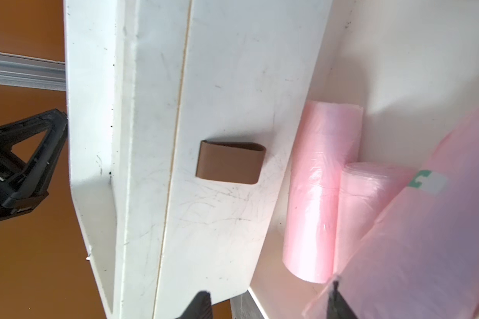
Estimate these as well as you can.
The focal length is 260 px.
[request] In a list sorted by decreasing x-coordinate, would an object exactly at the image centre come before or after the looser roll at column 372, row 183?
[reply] after
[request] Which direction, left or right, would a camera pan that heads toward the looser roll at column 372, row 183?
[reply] right
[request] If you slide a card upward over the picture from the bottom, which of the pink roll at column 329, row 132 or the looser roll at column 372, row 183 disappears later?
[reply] the pink roll
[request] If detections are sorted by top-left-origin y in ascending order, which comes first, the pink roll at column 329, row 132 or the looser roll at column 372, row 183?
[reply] the pink roll
